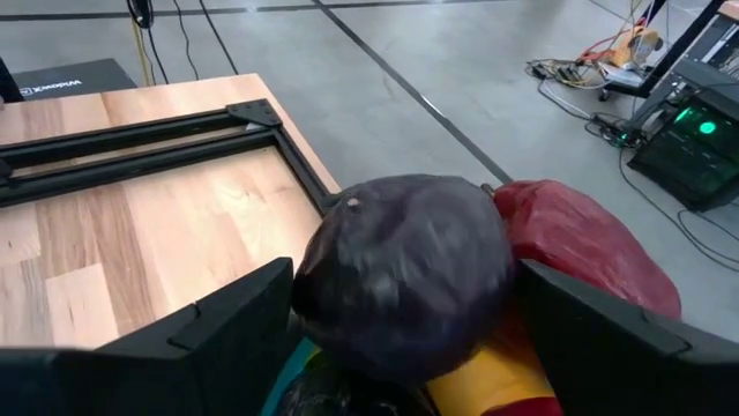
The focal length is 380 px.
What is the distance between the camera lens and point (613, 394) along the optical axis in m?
0.070

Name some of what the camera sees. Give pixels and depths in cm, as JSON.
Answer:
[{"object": "dark purple fruit", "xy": [404, 272], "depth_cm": 8.8}]

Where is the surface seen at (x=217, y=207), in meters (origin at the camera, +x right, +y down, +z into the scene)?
(-0.180, -0.005, 0.439)

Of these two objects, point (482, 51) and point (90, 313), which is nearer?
point (90, 313)

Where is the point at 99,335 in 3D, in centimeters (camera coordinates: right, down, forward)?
(-23.6, 10.8, 32.5)

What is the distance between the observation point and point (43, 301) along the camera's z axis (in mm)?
334

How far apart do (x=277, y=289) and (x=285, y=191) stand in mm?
397

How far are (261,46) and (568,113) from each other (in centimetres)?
205.2

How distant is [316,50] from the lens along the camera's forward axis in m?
2.419

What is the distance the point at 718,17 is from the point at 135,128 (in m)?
3.008

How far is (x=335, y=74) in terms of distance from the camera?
2.272 meters

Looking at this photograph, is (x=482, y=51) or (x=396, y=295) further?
(x=482, y=51)

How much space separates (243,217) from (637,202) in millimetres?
2252

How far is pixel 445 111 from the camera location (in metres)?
2.236

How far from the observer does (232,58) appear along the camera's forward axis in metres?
2.167

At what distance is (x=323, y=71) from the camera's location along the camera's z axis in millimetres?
2268

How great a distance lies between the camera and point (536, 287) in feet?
0.313
